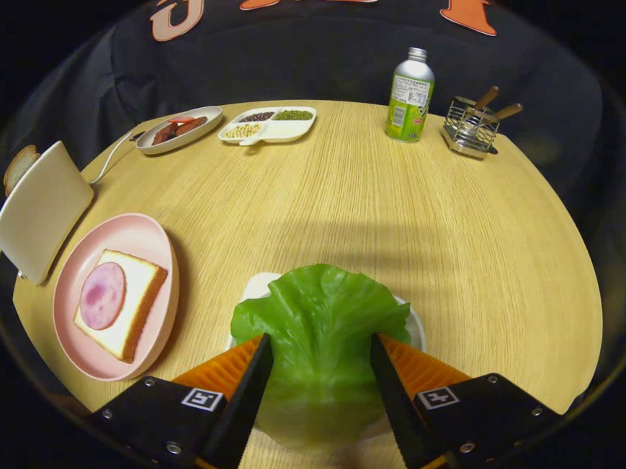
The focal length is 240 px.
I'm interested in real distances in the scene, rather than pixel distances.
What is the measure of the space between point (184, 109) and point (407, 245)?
0.974m

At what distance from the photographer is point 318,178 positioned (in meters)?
0.273

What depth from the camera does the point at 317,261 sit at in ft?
0.676

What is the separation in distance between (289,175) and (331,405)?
0.876 feet

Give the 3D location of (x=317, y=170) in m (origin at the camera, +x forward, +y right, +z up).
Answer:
(0.283, 0.005, 0.092)

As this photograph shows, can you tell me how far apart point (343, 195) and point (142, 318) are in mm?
244

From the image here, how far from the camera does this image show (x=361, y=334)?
136 mm

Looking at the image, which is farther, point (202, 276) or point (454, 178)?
point (454, 178)

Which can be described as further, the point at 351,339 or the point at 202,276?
the point at 202,276

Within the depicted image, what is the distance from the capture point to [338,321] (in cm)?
13.7

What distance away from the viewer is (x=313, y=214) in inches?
9.38

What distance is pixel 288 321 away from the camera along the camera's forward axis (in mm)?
141

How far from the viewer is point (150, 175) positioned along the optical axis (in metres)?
0.317

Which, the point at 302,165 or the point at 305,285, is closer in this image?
the point at 305,285

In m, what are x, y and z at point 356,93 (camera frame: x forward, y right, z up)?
(0.525, 0.113, 0.440)

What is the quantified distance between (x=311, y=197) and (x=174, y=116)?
461 millimetres

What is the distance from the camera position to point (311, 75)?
50.6 cm

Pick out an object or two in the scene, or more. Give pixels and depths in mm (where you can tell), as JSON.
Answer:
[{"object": "pink plate", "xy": [143, 228], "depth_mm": 212}, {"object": "round wooden table", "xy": [359, 206], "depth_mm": 242}, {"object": "green bottle", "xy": [410, 97], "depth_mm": 254}, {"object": "white toaster", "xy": [42, 206]}, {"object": "white tray", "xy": [258, 285], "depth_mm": 188}, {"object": "green lettuce leaf", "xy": [316, 314], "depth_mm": 142}]
